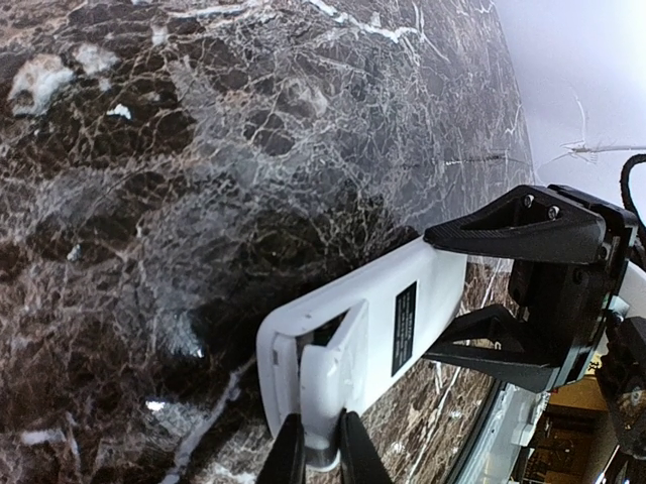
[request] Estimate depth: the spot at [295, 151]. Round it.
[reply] That's 11 cm.
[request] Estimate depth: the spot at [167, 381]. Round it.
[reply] That's 8 cm.
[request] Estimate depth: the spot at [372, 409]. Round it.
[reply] That's 15 cm.
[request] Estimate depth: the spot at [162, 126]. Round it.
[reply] That's 8 cm.
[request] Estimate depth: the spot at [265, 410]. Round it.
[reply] That's 10 cm.
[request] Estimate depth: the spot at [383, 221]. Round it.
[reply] That's 15 cm.
